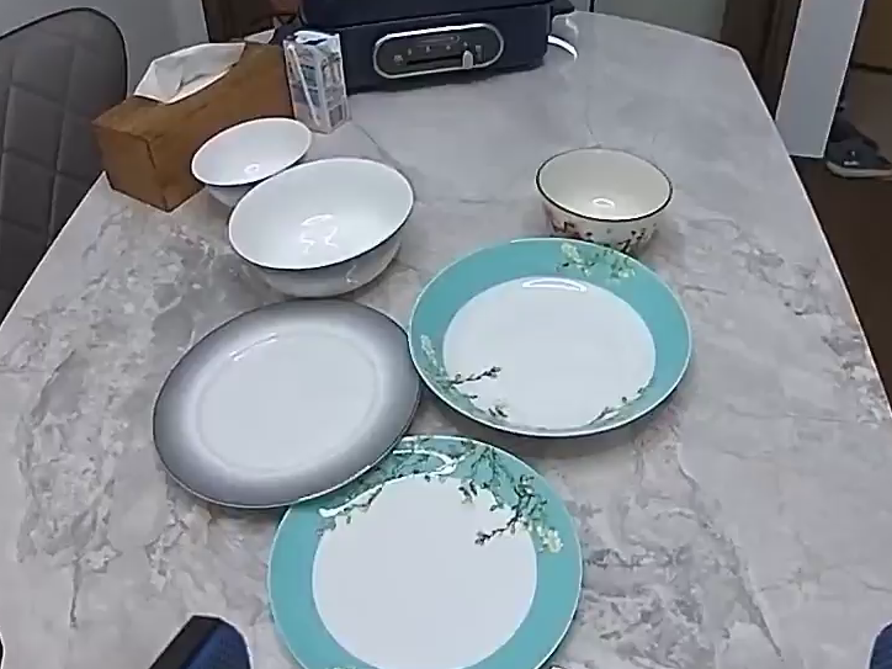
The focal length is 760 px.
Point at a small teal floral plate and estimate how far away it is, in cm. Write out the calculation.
Position in the image: (537, 334)
Endpoints: (409, 336), (690, 336)
Apparent size = 690 − 409 = 281 px
Actual size ≈ 21.0 cm
Depth = focal length × actual size / apparent size = 760 × 21.0 / 281 = 56.8 cm
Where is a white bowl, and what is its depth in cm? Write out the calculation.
Position in the image: (599, 195)
Endpoints: (536, 178), (664, 211)
Apparent size = √((664 − 536)² + (211 − 178)²) = 132 px
Actual size ≈ 11.5 cm
Depth = focal length × actual size / apparent size = 760 × 11.5 / 132 = 66.2 cm
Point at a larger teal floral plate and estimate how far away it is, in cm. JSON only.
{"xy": [420, 589], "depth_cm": 44.5}
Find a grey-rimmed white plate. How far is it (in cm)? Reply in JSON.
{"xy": [297, 394], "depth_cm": 53.5}
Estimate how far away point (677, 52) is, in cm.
97.3
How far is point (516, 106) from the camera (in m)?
0.84
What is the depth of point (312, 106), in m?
0.77
